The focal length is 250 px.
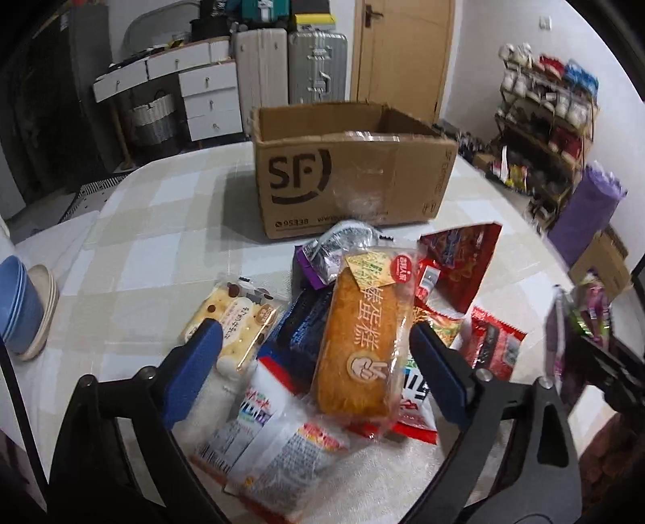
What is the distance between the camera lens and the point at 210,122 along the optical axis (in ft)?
4.950

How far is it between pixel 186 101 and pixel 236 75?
415 millimetres

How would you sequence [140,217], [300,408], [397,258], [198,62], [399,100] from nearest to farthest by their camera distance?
[300,408] < [397,258] < [140,217] < [198,62] < [399,100]

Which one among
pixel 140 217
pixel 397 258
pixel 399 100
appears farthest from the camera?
pixel 399 100

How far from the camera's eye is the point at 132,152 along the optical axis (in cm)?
148.6

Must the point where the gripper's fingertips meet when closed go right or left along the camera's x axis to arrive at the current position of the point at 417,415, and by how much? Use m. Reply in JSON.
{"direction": "right", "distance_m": 0.062}

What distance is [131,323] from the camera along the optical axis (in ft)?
0.620

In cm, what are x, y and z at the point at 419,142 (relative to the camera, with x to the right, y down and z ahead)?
(10.0, -11.6, 21.9)

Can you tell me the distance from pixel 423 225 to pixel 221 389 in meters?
0.293

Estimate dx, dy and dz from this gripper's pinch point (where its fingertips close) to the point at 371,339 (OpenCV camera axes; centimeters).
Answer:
(2.8, 1.3, 0.2)

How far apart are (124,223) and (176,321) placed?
0.223 m

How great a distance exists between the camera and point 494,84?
60.99 inches

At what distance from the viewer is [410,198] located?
10.65 inches

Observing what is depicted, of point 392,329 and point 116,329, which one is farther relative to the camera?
point 116,329

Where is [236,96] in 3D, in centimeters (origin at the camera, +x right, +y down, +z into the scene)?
(-59.8, -112.4, 139.9)

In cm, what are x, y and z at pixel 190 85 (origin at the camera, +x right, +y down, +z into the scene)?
(-91.4, -119.3, 124.2)

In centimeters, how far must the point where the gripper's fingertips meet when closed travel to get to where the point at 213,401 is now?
11.4

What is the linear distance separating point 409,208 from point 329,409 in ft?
0.783

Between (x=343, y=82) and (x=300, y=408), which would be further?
(x=343, y=82)

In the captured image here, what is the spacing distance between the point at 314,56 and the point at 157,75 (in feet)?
3.628

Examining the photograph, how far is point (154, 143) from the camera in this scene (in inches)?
59.50

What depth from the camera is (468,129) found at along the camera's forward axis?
2144mm

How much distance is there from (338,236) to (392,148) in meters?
0.105

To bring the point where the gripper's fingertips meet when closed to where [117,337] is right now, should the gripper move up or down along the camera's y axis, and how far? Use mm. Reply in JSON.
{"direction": "down", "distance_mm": 47}

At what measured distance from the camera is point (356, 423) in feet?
0.384

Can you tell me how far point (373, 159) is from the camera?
227 mm
